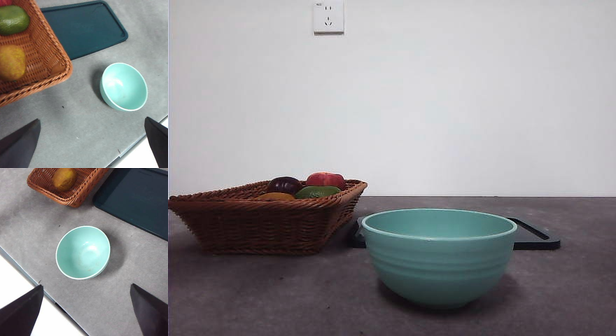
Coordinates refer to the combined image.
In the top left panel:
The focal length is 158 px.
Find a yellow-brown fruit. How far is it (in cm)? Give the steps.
Position in the image: (10, 63)
Edge pixels: (9, 80), (12, 45)
Apparent span = √((12 − 9)² + (80 − 45)²) = 35 px
Actual span ≈ 6.7 cm
Depth = focal length × actual span / apparent span = 158 × 6.7 / 35 = 30.2 cm
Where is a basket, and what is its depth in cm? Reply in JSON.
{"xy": [45, 52], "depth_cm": 35.0}
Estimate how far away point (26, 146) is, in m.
0.101
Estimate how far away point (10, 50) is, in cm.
29.2
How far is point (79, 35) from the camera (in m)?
0.438
